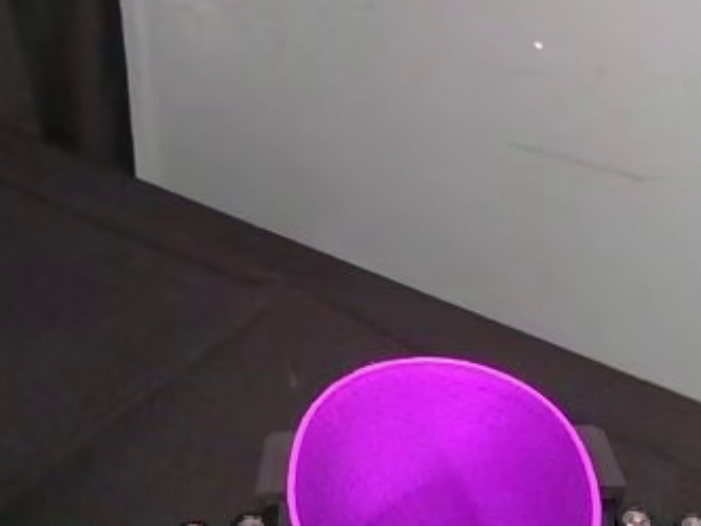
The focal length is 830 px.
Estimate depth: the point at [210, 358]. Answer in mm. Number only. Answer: 383
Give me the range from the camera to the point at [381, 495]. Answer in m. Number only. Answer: 0.194
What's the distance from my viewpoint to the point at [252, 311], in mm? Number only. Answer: 413
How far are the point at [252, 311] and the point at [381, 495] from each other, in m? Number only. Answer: 0.228
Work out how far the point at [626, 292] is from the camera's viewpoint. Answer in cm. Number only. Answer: 69.2
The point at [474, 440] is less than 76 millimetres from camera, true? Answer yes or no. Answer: No
